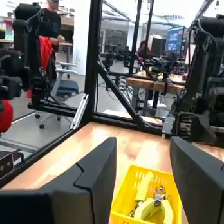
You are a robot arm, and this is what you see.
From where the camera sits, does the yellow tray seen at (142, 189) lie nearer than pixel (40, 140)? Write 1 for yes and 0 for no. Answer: 1
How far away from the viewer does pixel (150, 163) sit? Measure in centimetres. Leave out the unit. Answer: 57.4
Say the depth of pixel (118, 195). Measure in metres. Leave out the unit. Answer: 0.368
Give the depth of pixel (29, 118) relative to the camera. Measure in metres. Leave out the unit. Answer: 3.057
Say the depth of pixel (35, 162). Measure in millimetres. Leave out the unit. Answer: 547
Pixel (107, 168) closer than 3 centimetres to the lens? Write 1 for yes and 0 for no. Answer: 0
